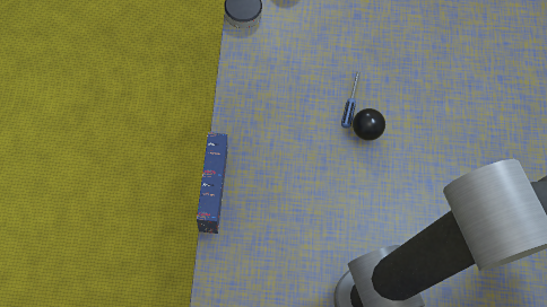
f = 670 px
Estimate how far the can at pixel [243, 8] lies from the box at pixel [213, 183] in the physical scene.
Options: 0.43 meters | 0.20 meters | 0.04 meters | 0.09 meters
0.43 meters
Pick the farther one: the can at pixel [243, 8] or the box at pixel [213, 183].
Options: the box | the can
the can
The screwdriver at pixel [349, 106] is how far from the camera?
Options: 1.40 meters | 2.48 meters
1.40 meters
Estimate the real-world distance between the screwdriver at pixel [349, 106] and the point at [357, 115].
Options: 0.03 meters | 0.08 meters | 0.14 meters | 0.05 meters
0.05 meters
Find which of the point at [373, 260] and the point at [431, 116] lies farther from the camera.
Options: the point at [373, 260] | the point at [431, 116]
the point at [431, 116]
Estimate the distance from the camera to the point at [357, 115].
Options: 2.90 meters | 1.36 meters
1.36 meters
The point at [209, 16] or the point at [246, 25]: which one is nearer the camera?
Options: the point at [246, 25] | the point at [209, 16]
the point at [246, 25]
Measure the straight-line distance from the point at [209, 16] to the point at [370, 139].
Options: 0.16 meters | 0.67 meters | 1.39 meters | 0.32 meters
1.39 meters
